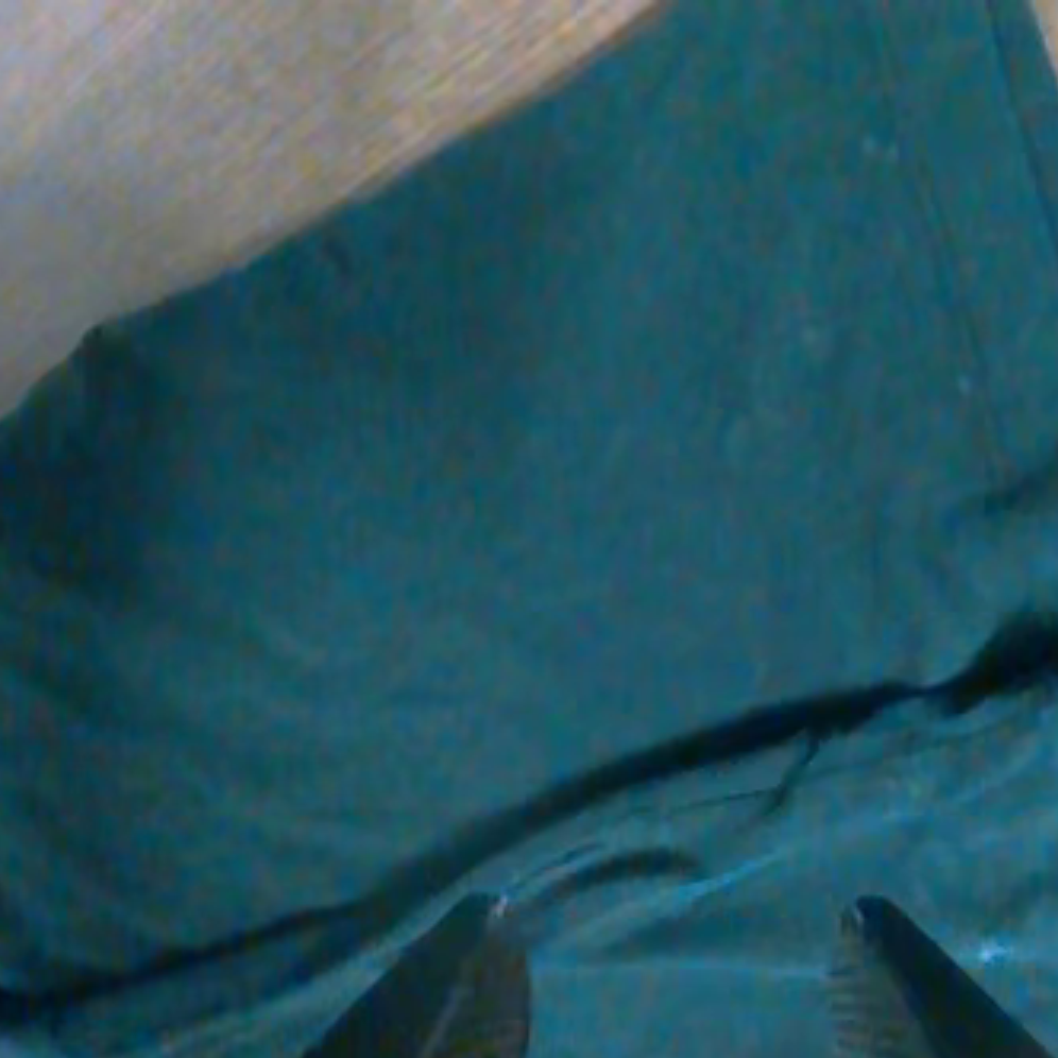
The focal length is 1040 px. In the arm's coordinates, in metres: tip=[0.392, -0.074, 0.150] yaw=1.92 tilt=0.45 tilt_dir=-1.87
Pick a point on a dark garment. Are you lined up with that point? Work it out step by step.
Dark garment: pixel (575, 559)
Going straight down, the gripper lands at: (920, 622)
Offset right in the image ~ -0.089 m
Offset up in the image ~ 0.009 m
Image right, in the arm's axes = (cos(yaw), sin(yaw)) = (cos(1.92), sin(1.92)) = (-0.342, 0.940)
Image up, in the arm's axes = (-sin(yaw), cos(yaw)) = (-0.940, -0.342)
Move = offset right * image right + offset up * image up = -0.089 * (-0.342, 0.940) + 0.009 * (-0.940, -0.342) = (0.022, -0.087) m
New position = tip + move = (0.392, -0.074) + (0.022, -0.087) = (0.414, -0.161) m
Length of the move = sqrt(0.022**2 + (-0.087)**2) = 0.090 m
Lined up (within 0.02 m)? 0.090 >= 0.02, so no
